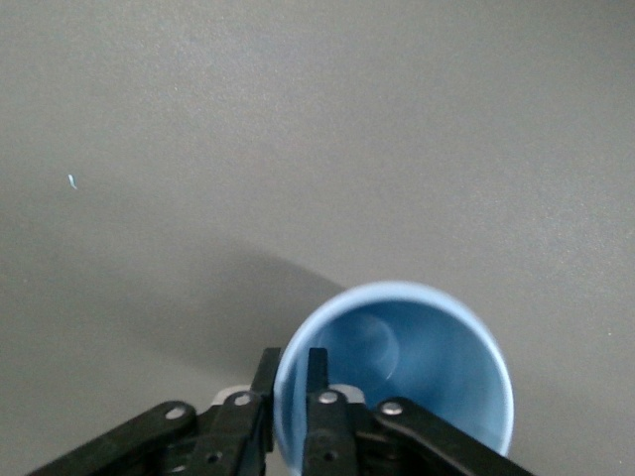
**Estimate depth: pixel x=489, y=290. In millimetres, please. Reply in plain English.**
The estimated depth of pixel x=489, y=290 from the camera is 232 millimeters.

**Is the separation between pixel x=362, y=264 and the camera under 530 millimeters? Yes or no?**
Yes

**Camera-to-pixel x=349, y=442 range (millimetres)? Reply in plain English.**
The camera sees pixel x=349, y=442 at a depth of 91 millimeters.

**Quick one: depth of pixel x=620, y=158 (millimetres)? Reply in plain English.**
Along the camera's viewing axis, pixel x=620, y=158 is 227 millimeters out.

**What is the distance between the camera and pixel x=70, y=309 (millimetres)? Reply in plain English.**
Pixel x=70, y=309 sits 227 millimeters from the camera.

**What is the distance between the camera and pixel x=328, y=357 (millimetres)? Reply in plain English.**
In camera coordinates, pixel x=328, y=357 has a depth of 214 millimeters.

